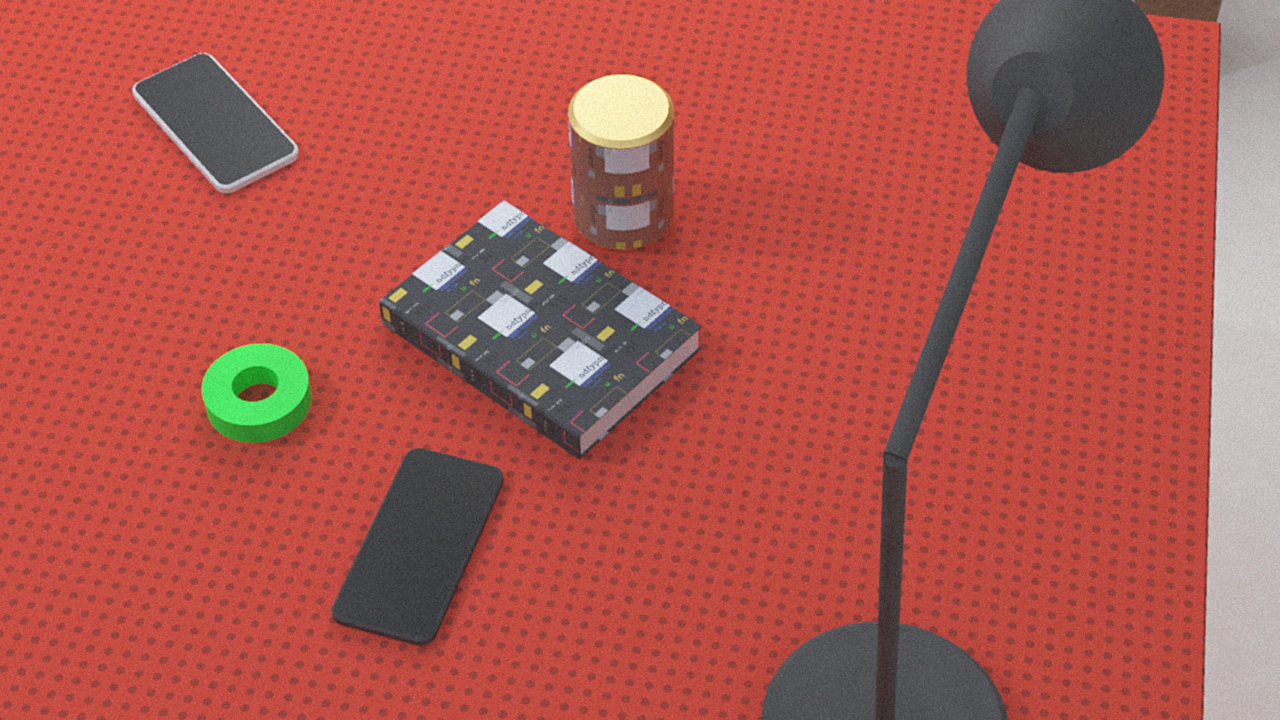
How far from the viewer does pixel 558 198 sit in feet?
5.333

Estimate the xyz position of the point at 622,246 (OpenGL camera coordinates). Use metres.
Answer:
(-0.013, 0.082, -1.583)

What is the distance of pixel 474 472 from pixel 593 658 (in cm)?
16.1

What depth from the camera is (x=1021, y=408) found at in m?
1.493

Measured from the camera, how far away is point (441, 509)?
4.697ft

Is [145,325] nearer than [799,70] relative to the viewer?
Yes

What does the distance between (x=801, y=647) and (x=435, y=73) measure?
23.60 inches

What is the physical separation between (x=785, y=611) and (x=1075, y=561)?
0.629 ft

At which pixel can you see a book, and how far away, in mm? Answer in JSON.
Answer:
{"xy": [541, 328], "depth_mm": 1510}

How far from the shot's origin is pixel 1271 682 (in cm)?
217.5

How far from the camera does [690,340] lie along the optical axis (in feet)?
4.964

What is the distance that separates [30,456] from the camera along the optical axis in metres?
1.473

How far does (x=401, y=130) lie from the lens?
5.491ft

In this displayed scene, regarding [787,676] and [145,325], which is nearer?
[787,676]

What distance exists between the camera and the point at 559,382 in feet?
4.853

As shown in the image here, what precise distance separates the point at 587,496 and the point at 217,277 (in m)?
0.334

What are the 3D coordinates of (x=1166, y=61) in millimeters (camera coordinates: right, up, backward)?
(412, 234, -1717)

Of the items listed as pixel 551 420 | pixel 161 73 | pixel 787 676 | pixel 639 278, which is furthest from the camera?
pixel 161 73
